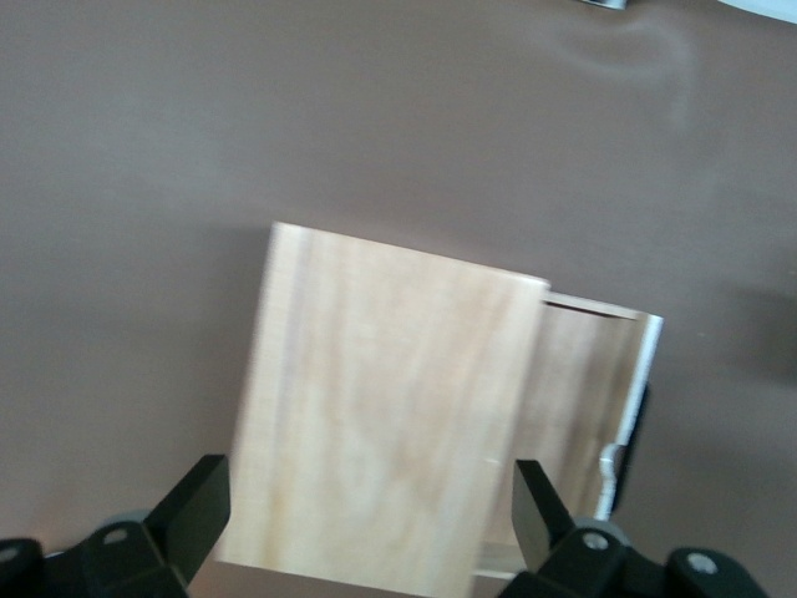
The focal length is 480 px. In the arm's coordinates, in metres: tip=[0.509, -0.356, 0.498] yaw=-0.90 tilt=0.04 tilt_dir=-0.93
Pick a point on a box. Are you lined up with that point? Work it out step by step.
Box: pixel (375, 412)
Going straight down, the gripper lands at: (380, 343)
Error right in the image ≈ -0.006 m
Error up in the image ≈ -0.068 m
Image right, in the arm's axes = (cos(yaw), sin(yaw)) = (cos(-0.90), sin(-0.90)) = (0.622, -0.783)
Image up, in the arm's axes = (-sin(yaw), cos(yaw)) = (0.783, 0.622)
Move = error right × image right + error up × image up = -0.006 × (0.622, -0.783) + (-0.068) × (0.783, 0.622) = (-0.057, -0.038) m
Target = tip + move = (0.509, -0.356) + (-0.057, -0.038) = (0.452, -0.394) m
Length of the move = √((-0.057)² + (-0.038)²) = 0.069 m
Lined up (within 0.02 m)? 0.069 ≥ 0.02, so no
